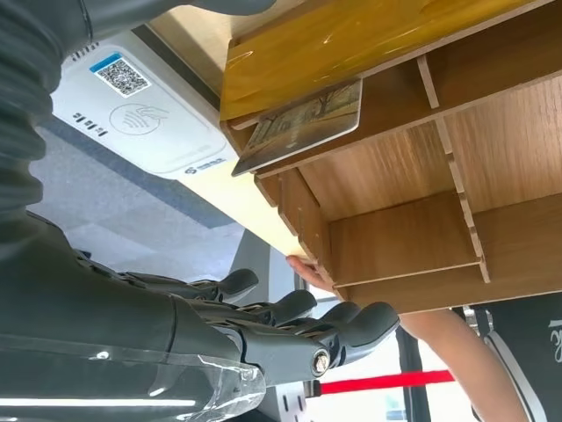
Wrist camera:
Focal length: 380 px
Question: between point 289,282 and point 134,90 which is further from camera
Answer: Point 289,282

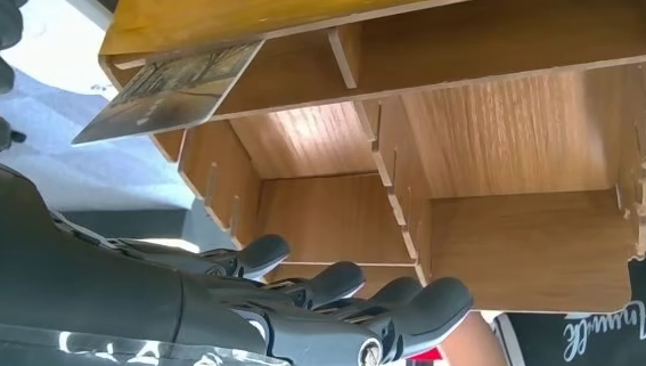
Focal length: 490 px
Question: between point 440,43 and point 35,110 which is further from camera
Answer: Point 35,110

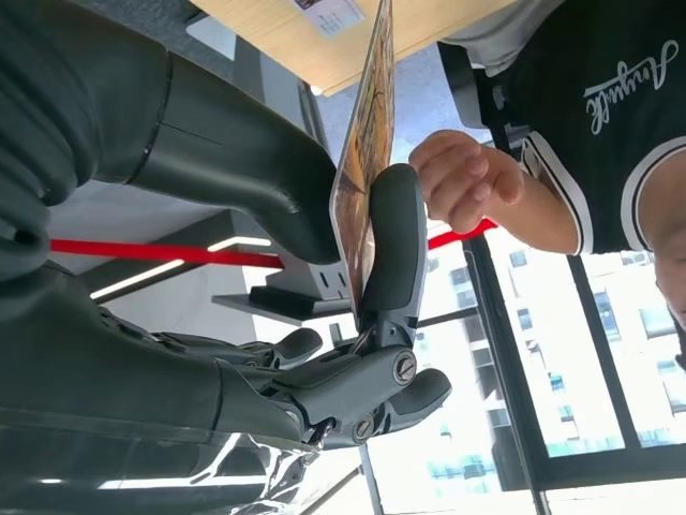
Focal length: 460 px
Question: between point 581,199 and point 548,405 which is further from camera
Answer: Point 548,405

